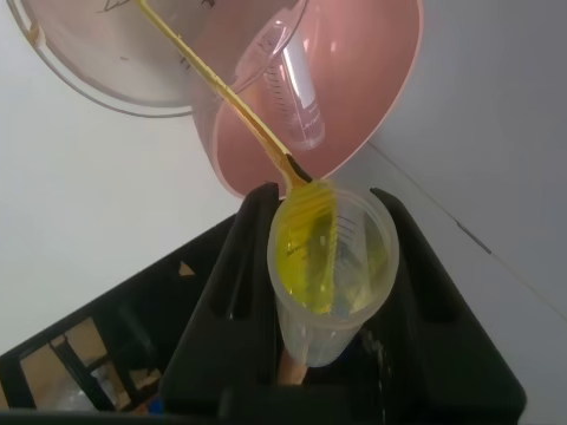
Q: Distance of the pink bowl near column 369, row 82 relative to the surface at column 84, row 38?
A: 179mm.
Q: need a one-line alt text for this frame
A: A black robot gripper holds a small clear cup with yellow liquid beside a larger clear container and a pink bowl.
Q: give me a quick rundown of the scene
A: The gripper is holding a small clear cup with something yellow in it, and a yellow streak runs between it and a larger clear container at the top. Behind that is a pink bowl with a clear cylindrical item inside. The surroundings are a pale surface, with some dark and wood-coloured clutter at the lower left.
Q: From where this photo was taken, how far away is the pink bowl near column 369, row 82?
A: 271mm.
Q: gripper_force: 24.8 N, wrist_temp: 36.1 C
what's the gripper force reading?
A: 24.8 N
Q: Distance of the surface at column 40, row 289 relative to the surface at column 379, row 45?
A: 305mm.
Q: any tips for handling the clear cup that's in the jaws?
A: Keep it upright and squeeze gently so the yellow contents don't spill and the thin wall doesn't deform.
